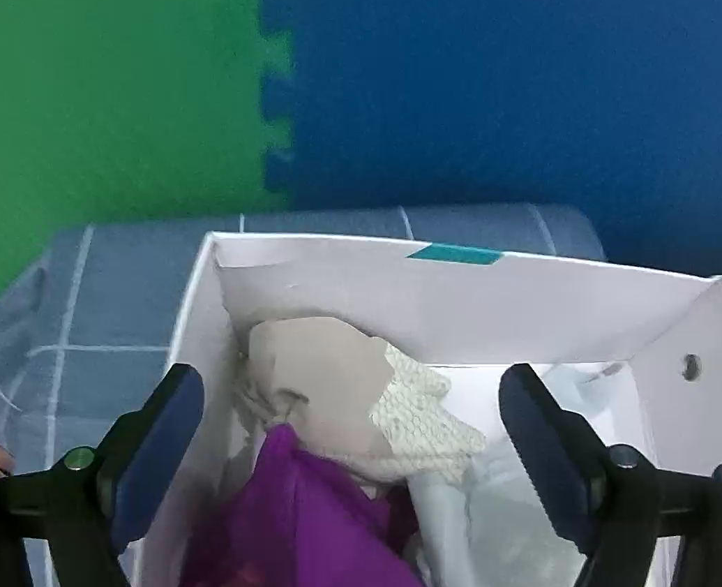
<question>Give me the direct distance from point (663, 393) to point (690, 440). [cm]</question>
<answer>4.3cm</answer>
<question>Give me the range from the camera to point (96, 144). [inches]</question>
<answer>12.8in</answer>
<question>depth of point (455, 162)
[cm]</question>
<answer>38.8cm</answer>
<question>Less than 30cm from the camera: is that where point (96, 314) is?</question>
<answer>yes</answer>
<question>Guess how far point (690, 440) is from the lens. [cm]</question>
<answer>21.4cm</answer>
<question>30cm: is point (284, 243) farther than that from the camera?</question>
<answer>no</answer>
